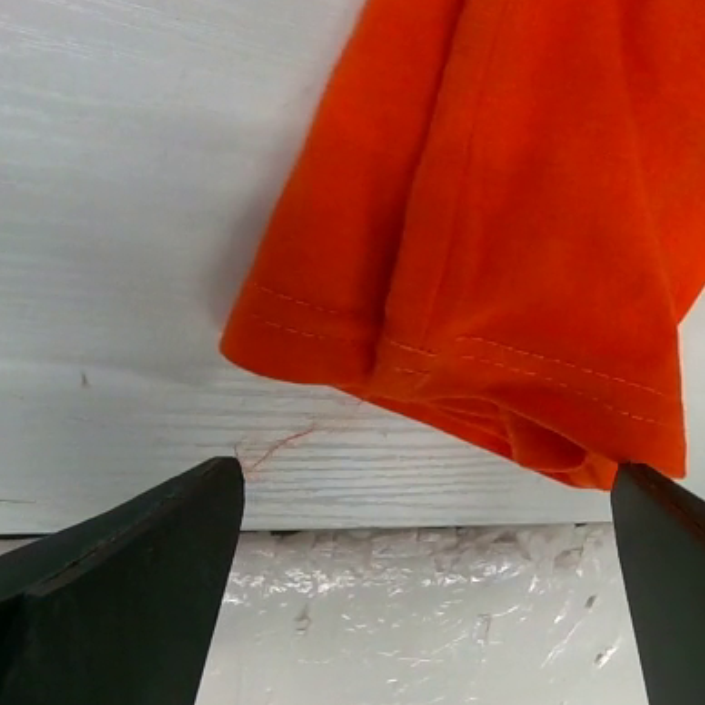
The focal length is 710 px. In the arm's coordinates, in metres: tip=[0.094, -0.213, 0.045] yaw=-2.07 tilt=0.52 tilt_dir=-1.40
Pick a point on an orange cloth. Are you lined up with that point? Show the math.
Orange cloth: at (553, 129)
Where the gripper would land: (380, 408)
Error right in the picture ≈ 0.041 m
Error up in the picture ≈ 0.061 m
Picture right, in the arm's axes = (cos(yaw), sin(yaw)) = (cos(-2.07), sin(-2.07)) = (-0.479, -0.878)
Picture up, in the arm's axes = (-sin(yaw), cos(yaw)) = (0.878, -0.479)
Move = error right * picture right + error up * picture up = 0.041 * (-0.479, -0.878) + 0.061 * (0.878, -0.479) = (0.034, -0.065) m
Target = tip + move = (0.094, -0.213) + (0.034, -0.065) = (0.128, -0.278) m
Distance to move = sqrt(0.034^2 + (-0.065)^2) = 0.073 m
Lined up (within 0.02 m)? 0.073 >= 0.02, so no
